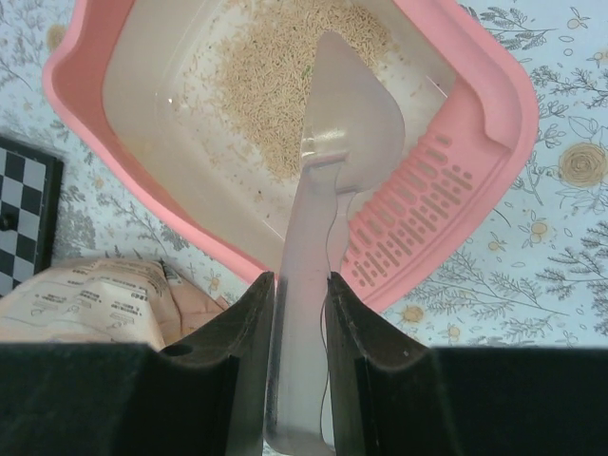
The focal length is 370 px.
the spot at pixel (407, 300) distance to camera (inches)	15.6
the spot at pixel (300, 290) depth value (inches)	5.6
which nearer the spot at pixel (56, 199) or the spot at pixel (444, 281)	spot at pixel (444, 281)
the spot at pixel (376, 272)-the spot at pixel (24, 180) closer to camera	spot at pixel (376, 272)
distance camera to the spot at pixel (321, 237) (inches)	6.0
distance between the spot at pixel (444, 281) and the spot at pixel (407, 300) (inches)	1.7
